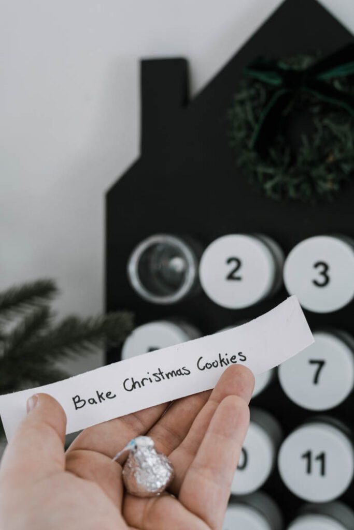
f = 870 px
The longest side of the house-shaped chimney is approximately sixty-four millimetres.
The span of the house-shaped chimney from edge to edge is thirty-one millimetres.
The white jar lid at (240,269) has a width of fifty-three millimetres.
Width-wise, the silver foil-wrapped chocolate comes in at twenty-two millimetres.
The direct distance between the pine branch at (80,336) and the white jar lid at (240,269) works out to one hundred eight millimetres.
